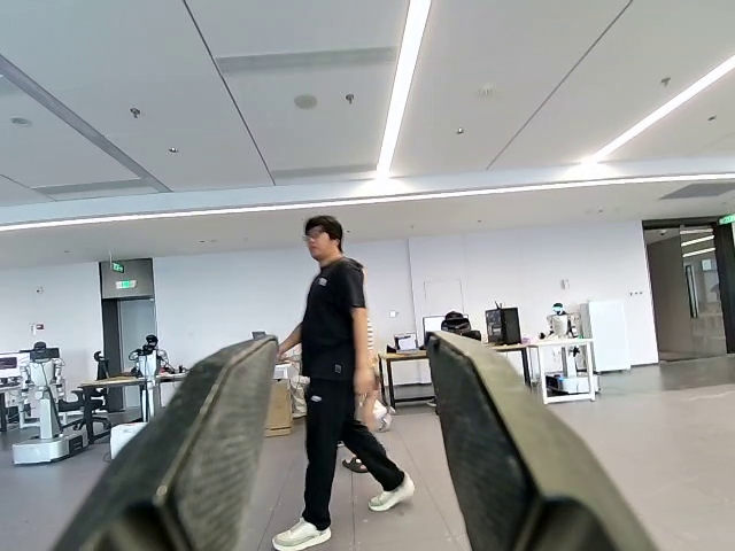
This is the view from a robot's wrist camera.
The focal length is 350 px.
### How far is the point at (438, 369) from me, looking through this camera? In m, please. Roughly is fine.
0.09m.

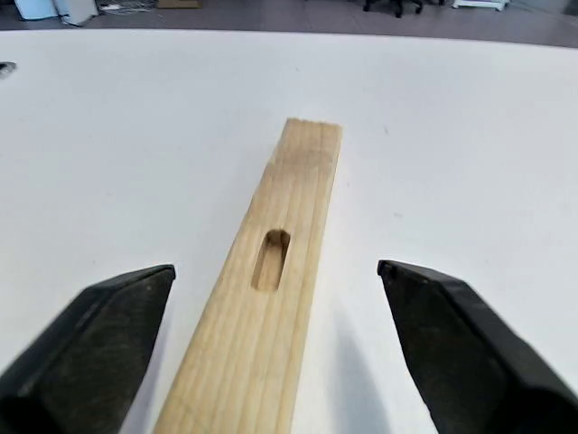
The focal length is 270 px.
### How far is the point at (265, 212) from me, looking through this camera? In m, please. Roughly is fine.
0.12m.

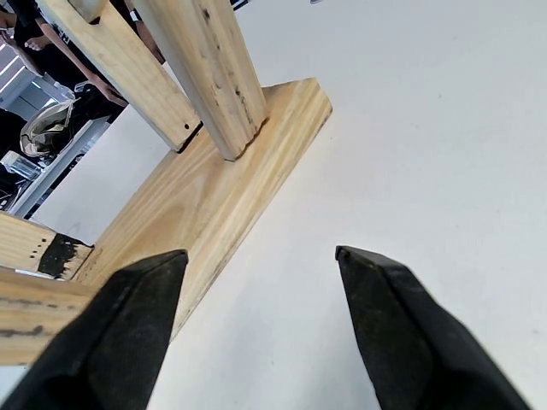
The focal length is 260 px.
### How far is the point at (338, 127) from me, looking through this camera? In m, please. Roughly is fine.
0.19m.

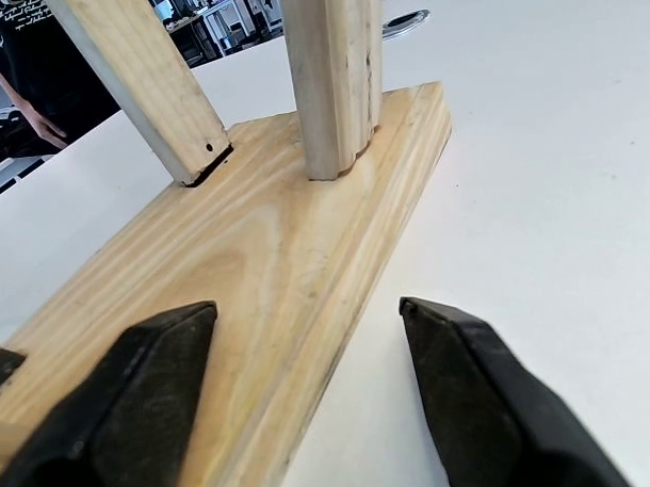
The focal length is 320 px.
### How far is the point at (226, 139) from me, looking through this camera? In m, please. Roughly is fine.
0.21m.

